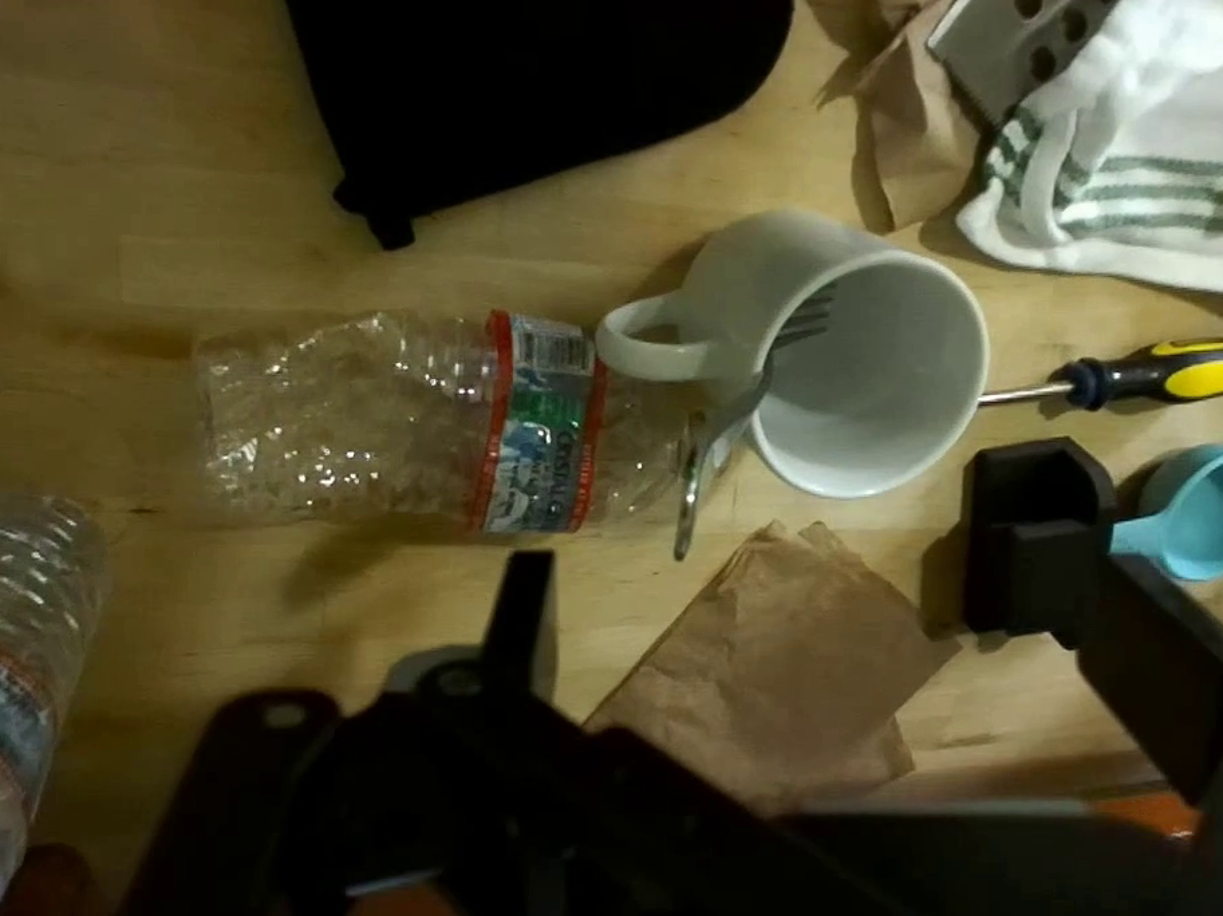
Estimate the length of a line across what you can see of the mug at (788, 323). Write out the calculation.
True size ≈ 10.8 cm
Opposite edges: (694, 263), (960, 434)
Apparent size = √((960 − 694)² + (434 − 263)²) = 316 px
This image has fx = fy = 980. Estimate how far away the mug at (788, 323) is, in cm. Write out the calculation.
Distance from the camera = focal length × true size / apparent size = 980 × 10.8 / 316 = 33.5 cm
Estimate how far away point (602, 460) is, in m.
0.345
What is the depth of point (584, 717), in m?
0.460
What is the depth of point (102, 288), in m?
0.322
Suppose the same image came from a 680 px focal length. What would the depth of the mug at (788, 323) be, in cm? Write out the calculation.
Distance from the camera = focal length × true size / apparent size = 680 × 10.8 / 316 = 23.2 cm
